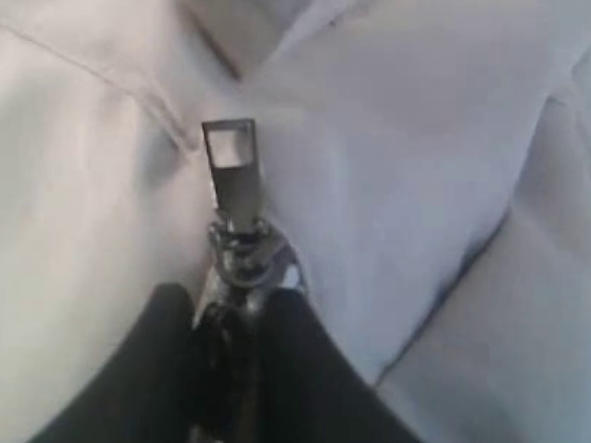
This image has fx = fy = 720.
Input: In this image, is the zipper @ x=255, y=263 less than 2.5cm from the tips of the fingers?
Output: yes
